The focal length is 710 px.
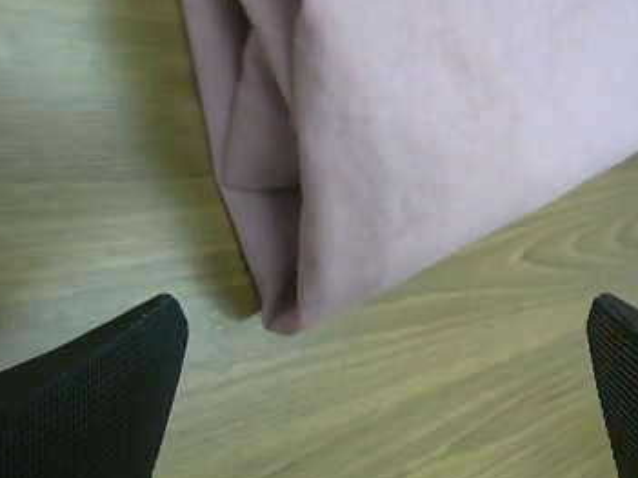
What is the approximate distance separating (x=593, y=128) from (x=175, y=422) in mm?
177

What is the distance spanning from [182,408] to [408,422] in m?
0.098

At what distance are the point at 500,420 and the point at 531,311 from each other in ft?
0.165

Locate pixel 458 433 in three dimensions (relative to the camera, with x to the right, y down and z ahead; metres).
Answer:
(0.058, 0.080, 0.289)

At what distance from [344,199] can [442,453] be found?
14.8 cm

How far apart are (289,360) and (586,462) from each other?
0.743ft

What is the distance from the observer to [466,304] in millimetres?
281

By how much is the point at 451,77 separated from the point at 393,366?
110 mm

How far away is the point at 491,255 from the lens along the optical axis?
28.9 centimetres

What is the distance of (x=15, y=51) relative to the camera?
162 mm

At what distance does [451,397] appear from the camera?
0.282 meters

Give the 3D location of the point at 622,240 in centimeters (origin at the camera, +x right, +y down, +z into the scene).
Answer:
(16.4, 0.1, 36.9)

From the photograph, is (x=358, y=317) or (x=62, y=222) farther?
(x=358, y=317)

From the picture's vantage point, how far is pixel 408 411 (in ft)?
0.872

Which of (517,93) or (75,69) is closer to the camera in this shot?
(75,69)

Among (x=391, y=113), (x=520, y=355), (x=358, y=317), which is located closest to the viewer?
(x=391, y=113)

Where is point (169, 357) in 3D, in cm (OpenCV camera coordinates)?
(-2.9, 2.3, 14.6)

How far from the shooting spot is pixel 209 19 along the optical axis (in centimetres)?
18.9

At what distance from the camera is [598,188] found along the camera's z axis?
0.344 m

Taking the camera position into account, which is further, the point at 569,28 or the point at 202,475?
the point at 569,28

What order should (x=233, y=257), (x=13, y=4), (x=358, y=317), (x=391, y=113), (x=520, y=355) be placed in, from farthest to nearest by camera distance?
(x=520, y=355)
(x=358, y=317)
(x=233, y=257)
(x=391, y=113)
(x=13, y=4)

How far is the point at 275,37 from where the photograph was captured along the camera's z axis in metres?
0.167

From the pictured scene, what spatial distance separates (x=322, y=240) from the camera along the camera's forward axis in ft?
0.590
